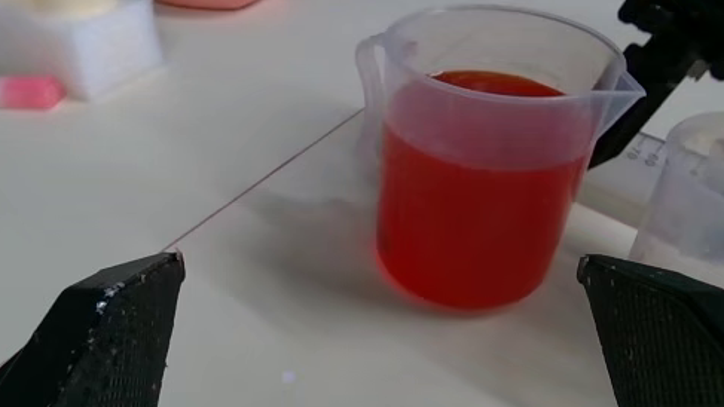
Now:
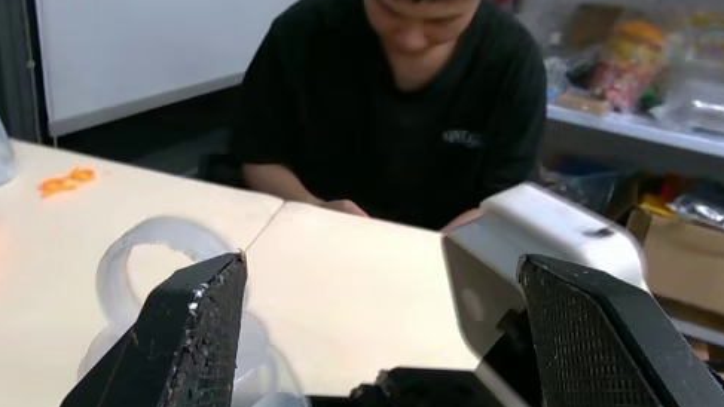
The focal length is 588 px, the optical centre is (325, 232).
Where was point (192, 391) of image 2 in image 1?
on the gripper
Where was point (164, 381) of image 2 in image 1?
on the gripper
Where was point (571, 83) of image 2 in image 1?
out of view
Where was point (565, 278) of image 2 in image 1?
on the gripper
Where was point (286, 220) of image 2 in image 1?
out of view
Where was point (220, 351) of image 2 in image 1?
on the gripper
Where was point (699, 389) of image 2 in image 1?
on the gripper
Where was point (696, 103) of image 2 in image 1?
out of view
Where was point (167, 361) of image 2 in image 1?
on the gripper
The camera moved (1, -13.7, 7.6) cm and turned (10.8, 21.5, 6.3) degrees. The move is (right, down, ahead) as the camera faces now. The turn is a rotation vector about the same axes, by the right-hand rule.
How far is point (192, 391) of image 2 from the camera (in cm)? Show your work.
Same point in image 1: it moves with the camera, so can't triangulate
Depth by eye ≈ 7.2 cm
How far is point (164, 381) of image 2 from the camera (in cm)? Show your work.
Same point in image 1: it moves with the camera, so can't triangulate
Depth by eye ≈ 6.6 cm
